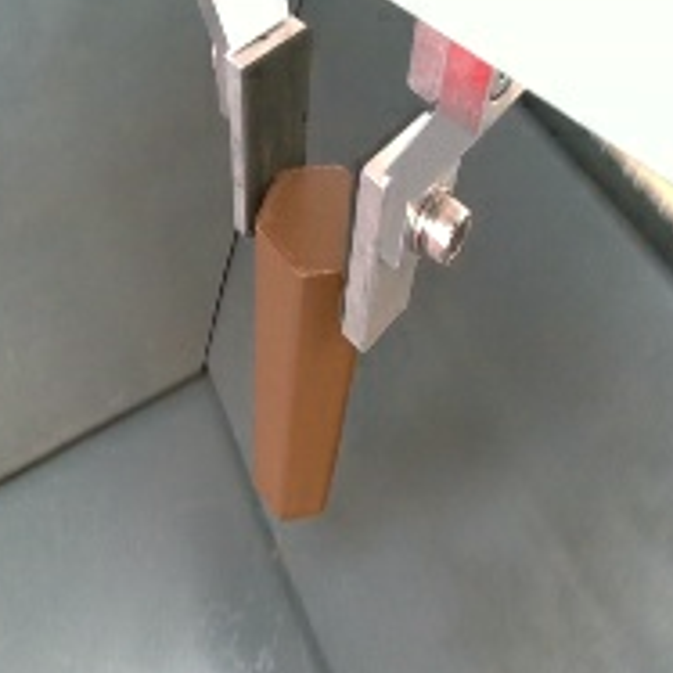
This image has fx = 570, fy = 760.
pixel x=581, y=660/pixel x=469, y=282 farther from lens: pixel x=469, y=282
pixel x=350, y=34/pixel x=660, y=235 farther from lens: pixel x=350, y=34
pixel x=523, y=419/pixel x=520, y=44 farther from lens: pixel x=523, y=419
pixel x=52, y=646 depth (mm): 273
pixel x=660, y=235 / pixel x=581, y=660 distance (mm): 132
